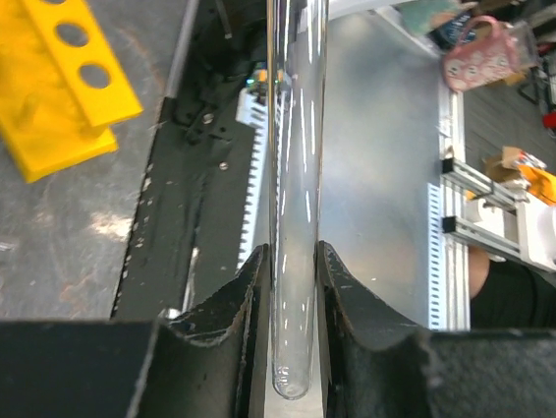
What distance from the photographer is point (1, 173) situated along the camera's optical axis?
0.314 metres

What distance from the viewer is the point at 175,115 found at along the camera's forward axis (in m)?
0.401

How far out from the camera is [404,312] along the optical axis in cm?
56.9

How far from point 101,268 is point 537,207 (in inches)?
33.77

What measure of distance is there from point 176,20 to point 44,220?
25.6 cm

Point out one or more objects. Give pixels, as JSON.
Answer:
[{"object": "clear glass test tube", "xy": [297, 140]}, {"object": "yellow rack", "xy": [52, 62]}]

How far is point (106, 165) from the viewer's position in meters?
0.361

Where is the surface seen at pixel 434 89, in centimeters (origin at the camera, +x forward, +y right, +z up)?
(73.5, 30.8, 23.6)

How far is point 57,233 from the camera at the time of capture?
33.0 centimetres

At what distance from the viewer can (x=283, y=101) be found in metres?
0.120

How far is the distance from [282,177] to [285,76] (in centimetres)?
3.2

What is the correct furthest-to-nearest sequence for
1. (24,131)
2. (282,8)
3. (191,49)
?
1. (191,49)
2. (24,131)
3. (282,8)

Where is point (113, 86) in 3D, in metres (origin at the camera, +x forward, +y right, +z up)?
(0.284, -0.120, 0.090)

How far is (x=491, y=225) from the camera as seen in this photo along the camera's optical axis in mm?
764

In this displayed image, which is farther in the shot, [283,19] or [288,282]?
[288,282]

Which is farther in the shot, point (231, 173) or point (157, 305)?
point (231, 173)

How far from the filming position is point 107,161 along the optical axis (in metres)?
0.362

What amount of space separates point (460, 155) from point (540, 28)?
143.86 inches
